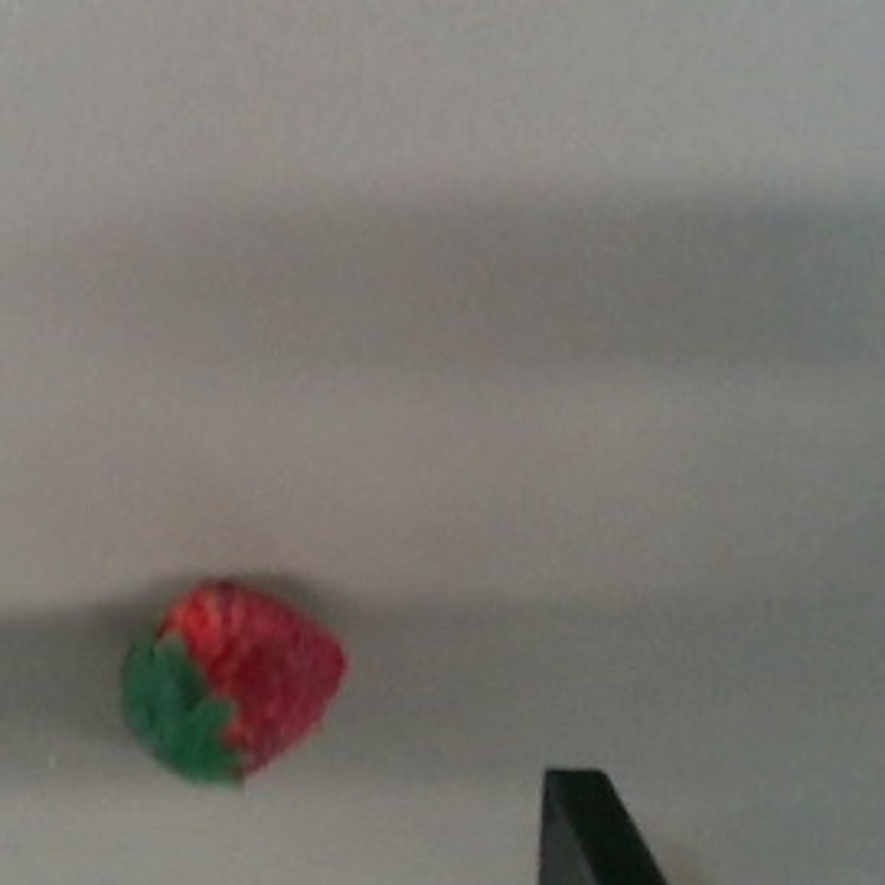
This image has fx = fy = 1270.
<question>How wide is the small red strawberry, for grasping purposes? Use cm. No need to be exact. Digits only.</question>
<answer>3</answer>
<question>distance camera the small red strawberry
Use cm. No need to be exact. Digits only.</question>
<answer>20</answer>
